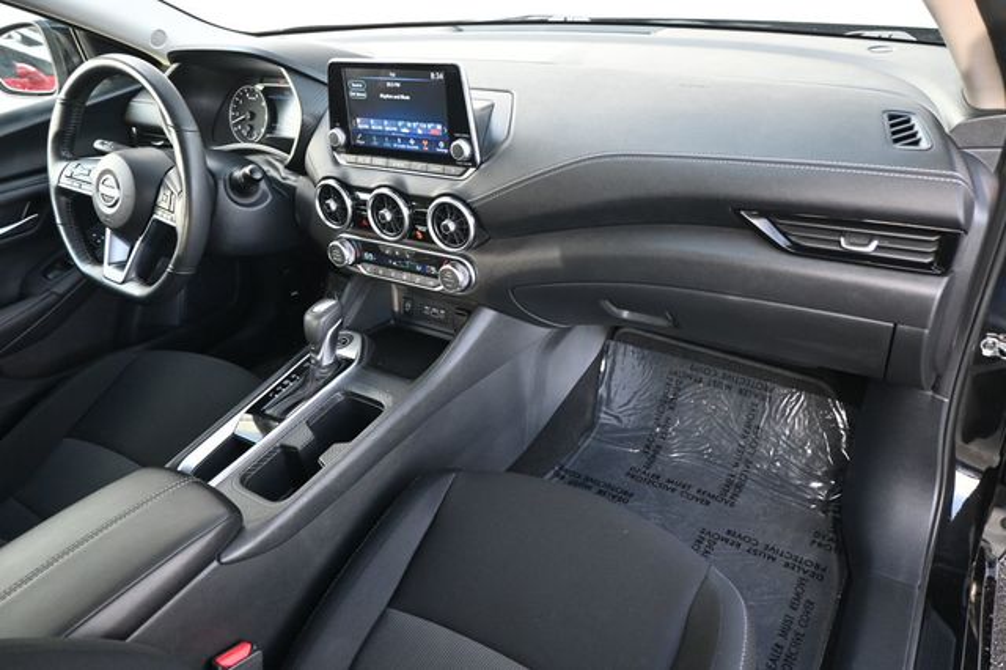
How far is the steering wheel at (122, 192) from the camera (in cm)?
105.2
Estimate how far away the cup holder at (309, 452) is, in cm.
90.2
